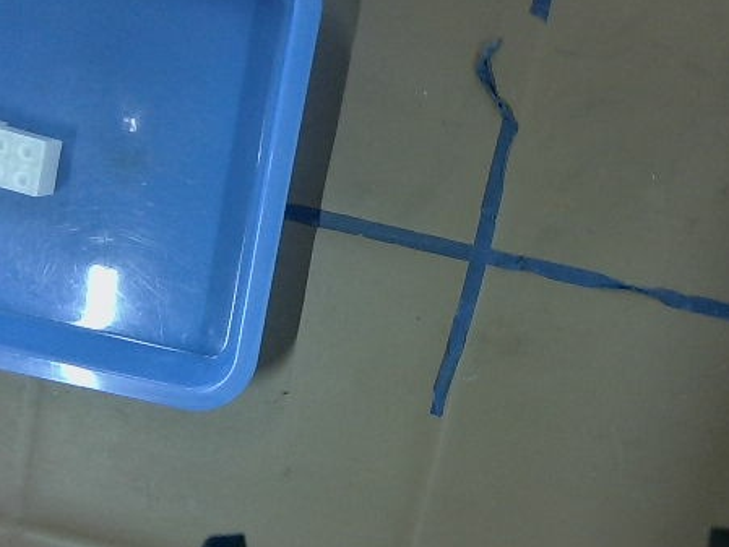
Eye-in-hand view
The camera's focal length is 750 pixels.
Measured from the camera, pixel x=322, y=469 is 461mm away.
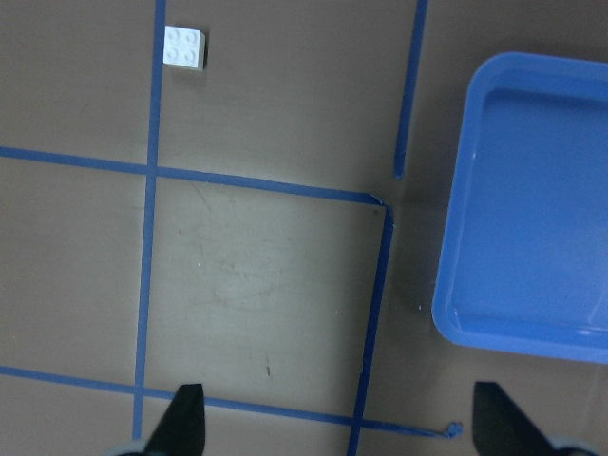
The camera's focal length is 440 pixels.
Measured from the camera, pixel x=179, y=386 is 480mm away.
